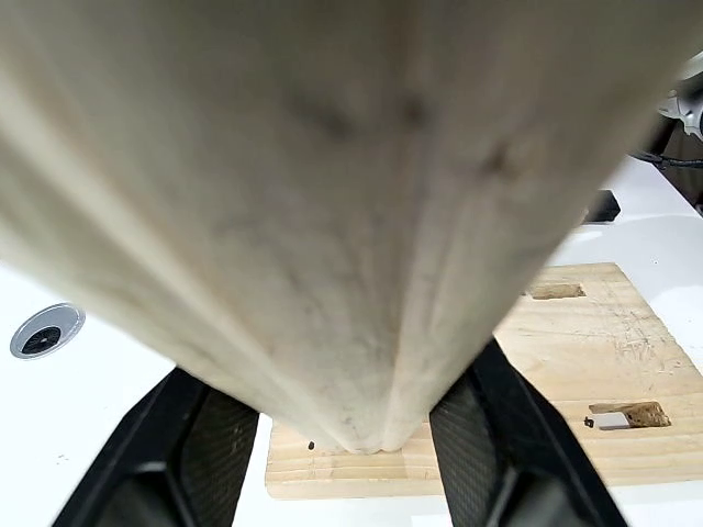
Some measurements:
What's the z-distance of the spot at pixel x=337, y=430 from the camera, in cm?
About 7.9 cm from the camera.
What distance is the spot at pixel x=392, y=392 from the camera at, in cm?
The camera is 6.7 cm from the spot at pixel x=392, y=392.
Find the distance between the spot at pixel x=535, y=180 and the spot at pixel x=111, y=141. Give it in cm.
Straight line: 4.6 cm.
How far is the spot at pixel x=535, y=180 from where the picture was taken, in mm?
Approximately 38 mm.
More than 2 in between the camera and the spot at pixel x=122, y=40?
nope
